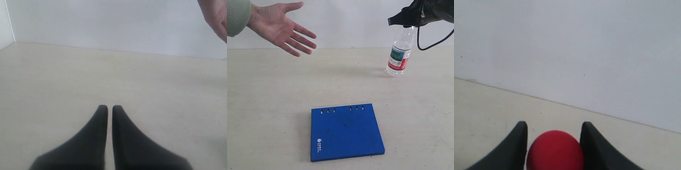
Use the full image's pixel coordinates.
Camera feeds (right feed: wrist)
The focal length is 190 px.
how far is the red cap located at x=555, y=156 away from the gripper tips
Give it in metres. 0.023 m
